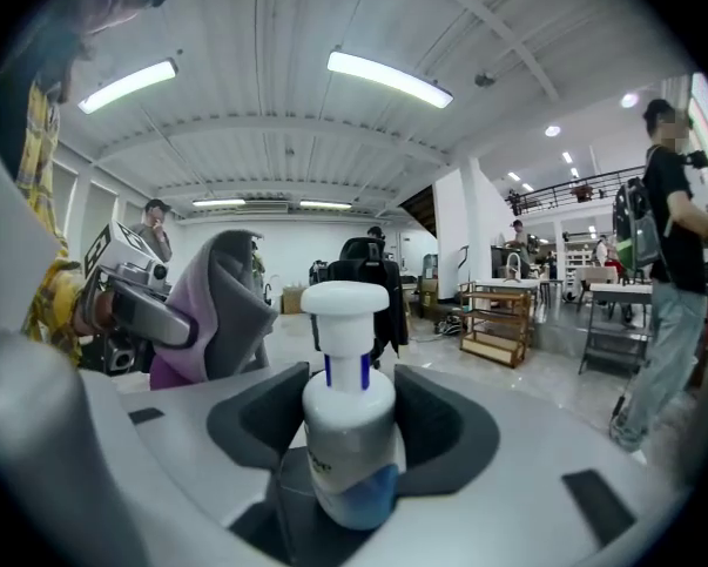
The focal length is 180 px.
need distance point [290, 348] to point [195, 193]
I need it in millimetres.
3695
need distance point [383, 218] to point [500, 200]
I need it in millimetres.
3280
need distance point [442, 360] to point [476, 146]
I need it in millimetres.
2874
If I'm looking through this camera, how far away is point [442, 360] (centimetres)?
169.0
